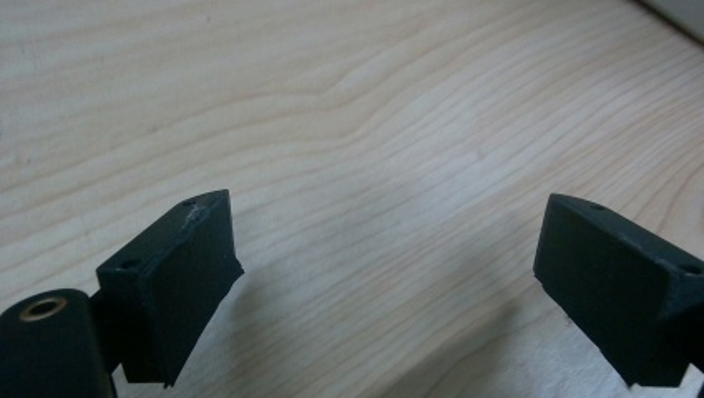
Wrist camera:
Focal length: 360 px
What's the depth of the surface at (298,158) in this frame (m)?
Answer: About 0.131 metres.
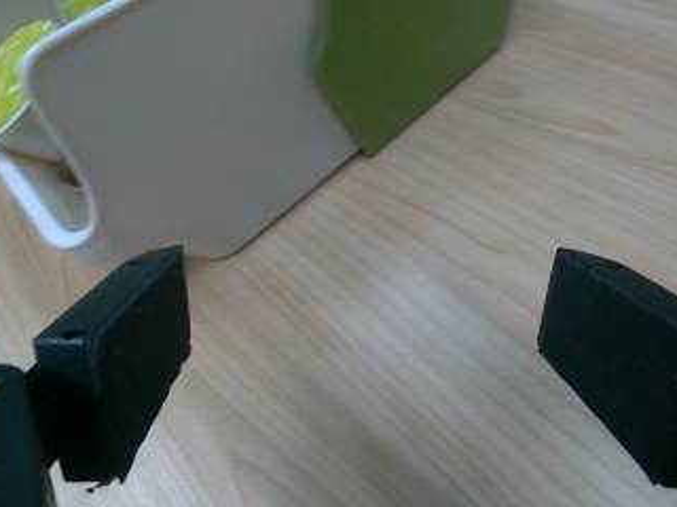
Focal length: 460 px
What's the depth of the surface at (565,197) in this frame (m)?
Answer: About 0.205 metres.
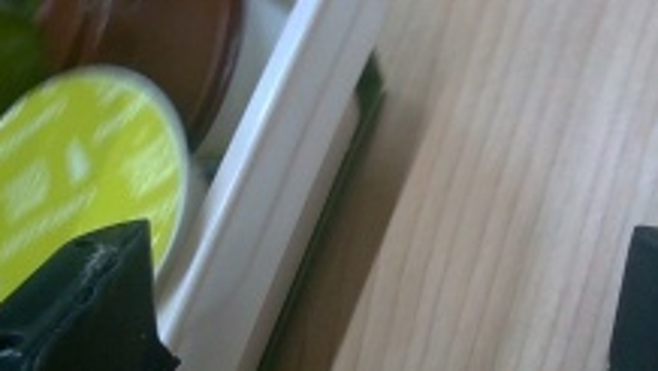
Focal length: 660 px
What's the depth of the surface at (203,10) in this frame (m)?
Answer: About 0.146 metres.
